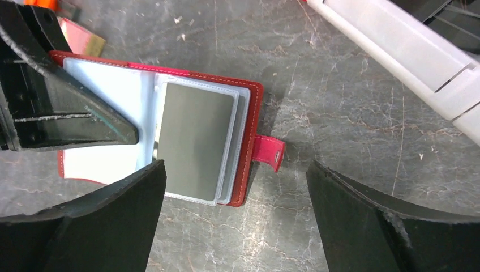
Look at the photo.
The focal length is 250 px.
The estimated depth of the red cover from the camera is 18.9 cm.
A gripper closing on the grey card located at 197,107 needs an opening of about 5.1 cm.
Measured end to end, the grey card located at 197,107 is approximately 8.3 cm.
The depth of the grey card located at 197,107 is 17.7 cm.
